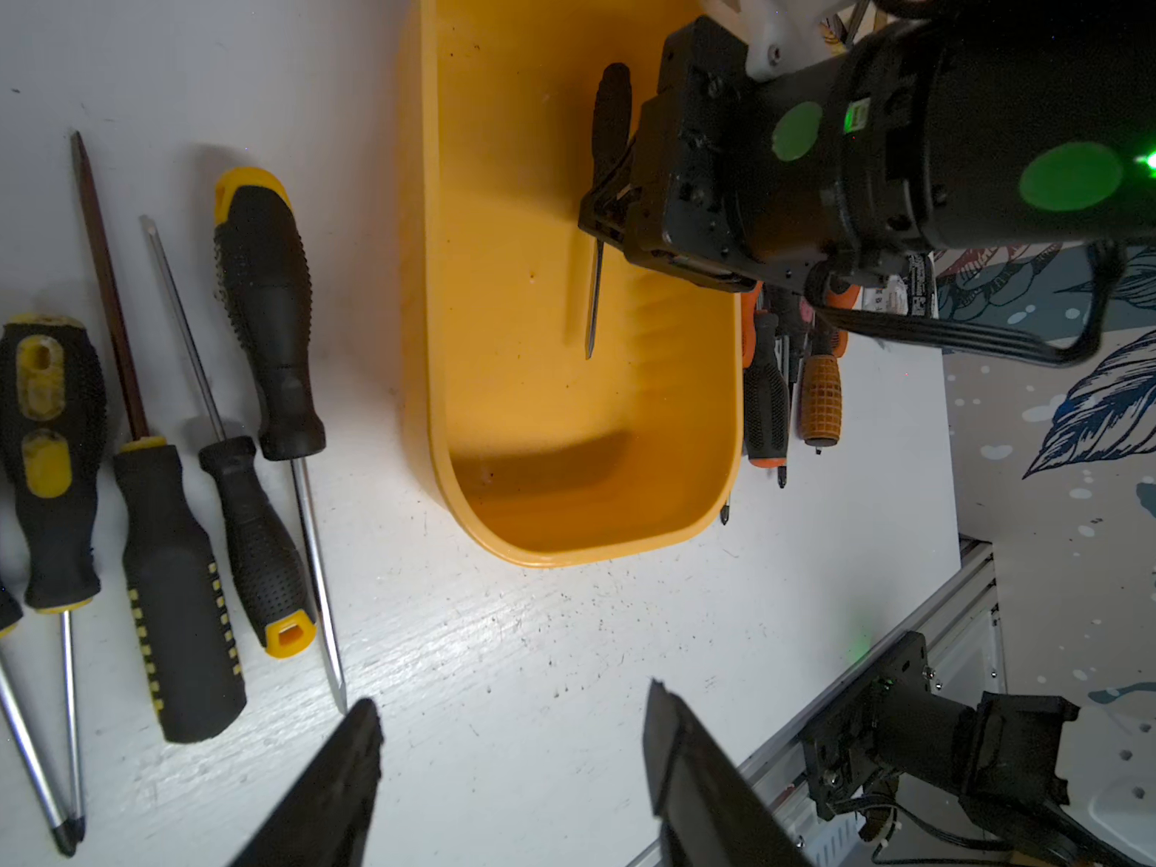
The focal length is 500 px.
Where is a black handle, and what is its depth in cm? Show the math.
Pixel: (268, 568)
Opposite edges: (230, 439), (291, 655)
Size in the image = √((291 - 230)² + (655 - 439)²) = 224 px
Real size ≈ 7.5 cm
Distance from the camera = focal length × real size / size in the image = 500 × 7.5 / 224 = 16.7 cm
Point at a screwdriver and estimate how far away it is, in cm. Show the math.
Pixel: (169, 565)
Opposite edges: (72, 146), (209, 738)
Size in the image = √((209 - 72)² + (738 - 146)²) = 608 px
Real size ≈ 18.6 cm
Distance from the camera = focal length × real size / size in the image = 500 × 18.6 / 608 = 15.3 cm
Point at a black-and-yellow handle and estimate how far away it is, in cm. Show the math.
Pixel: (46, 380)
Opposite edges: (48, 316), (48, 612)
Size in the image = 612 - 316 = 296 px
Real size ≈ 8.2 cm
Distance from the camera = focal length × real size / size in the image = 500 × 8.2 / 296 = 13.9 cm
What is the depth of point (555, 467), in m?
0.260
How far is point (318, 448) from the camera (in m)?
0.184
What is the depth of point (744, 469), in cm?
34.8
